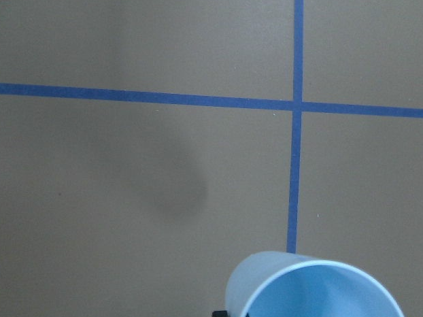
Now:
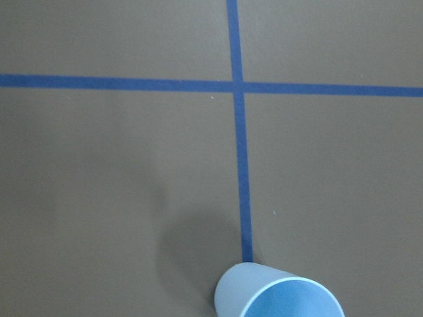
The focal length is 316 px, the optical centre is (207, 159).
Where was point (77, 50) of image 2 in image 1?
[131, 35]
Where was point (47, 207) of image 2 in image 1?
[95, 177]
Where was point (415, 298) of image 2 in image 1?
out of view
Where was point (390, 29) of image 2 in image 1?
out of view
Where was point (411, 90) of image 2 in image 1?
out of view
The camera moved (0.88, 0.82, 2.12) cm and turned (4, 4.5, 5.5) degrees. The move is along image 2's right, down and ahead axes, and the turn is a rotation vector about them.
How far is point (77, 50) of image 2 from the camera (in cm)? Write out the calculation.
In image 1: (131, 35)
Lens distortion: small
Without the rotation = (131, 35) rotated by (-4, -4.5, -5.5) degrees = (96, 66)
Shift in x = 96 - 77 = 19 px
Pixels from centre = 96 - 207 = -111 px
Depth = (focal length × move right - pixels from centre × move ahead) / shift = (316 × 0.88 - (-111) × 2.12) / 19 = (278.08 - (-235.32)) / 19 = 513.4 / 19 = 27.0 cm
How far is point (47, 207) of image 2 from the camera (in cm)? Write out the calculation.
In image 1: (95, 177)
Lens distortion: small
Without the rotation = (95, 177) rotated by (-4, -4.5, -5.5) degrees = (69, 213)
Shift in x = 69 - 47 = 22 px
Pixels from centre = 69 - 207 = -138 px
Depth = (focal length × move right - pixels from centre × move ahead) / shift = (316 × 0.88 - (-138) × 2.12) / 22 = (278.08 - (-292.56)) / 22 = 570.64 / 22 = 25.9 cm
